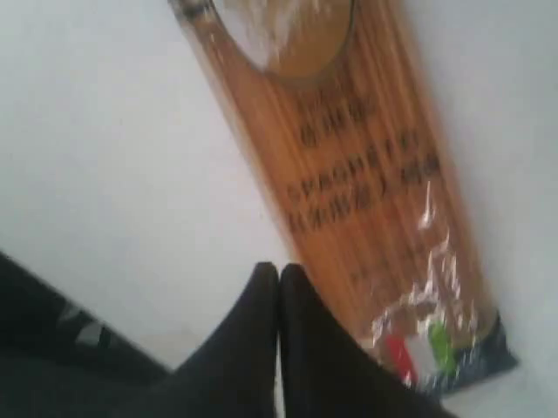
Please verify whether the lens is less than 6.5 inches from point (398, 246).
1: No
2: Yes
Answer: 1
What's the z-distance of the spaghetti pack at (366, 174) from the camera?
1: 3.9 inches
2: 7.7 inches
Answer: 2
Let me know the depth of point (119, 252).
1: 4.5 inches
2: 9.7 inches
Answer: 2
